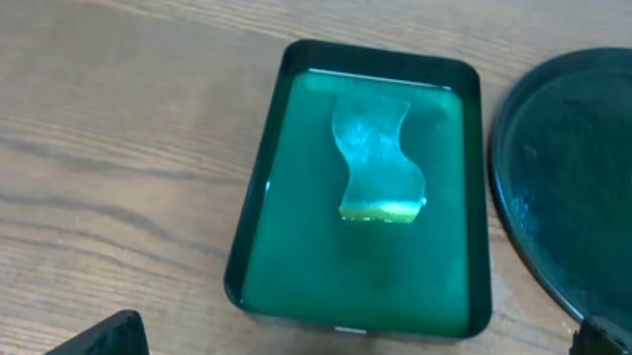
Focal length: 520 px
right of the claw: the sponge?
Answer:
yep
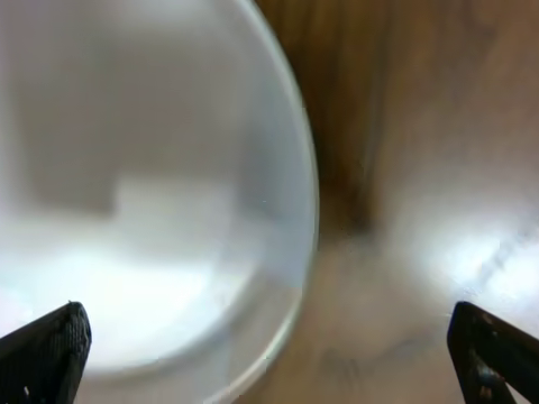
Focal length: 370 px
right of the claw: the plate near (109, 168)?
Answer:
nope
